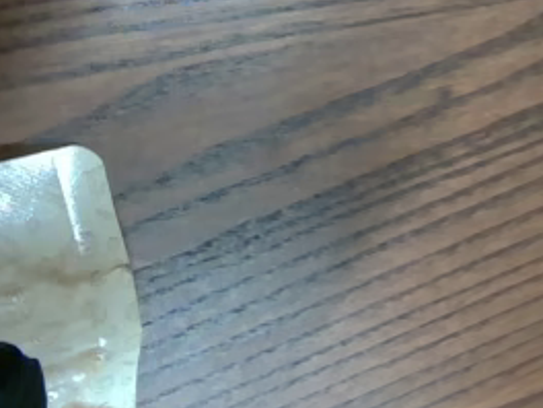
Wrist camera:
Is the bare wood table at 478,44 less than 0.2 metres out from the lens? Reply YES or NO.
YES
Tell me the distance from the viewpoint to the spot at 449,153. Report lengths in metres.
0.168 metres
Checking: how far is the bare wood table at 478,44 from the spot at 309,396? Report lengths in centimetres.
10.5 centimetres
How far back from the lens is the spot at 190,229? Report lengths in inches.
6.2 inches
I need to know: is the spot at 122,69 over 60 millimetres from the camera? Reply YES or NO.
YES
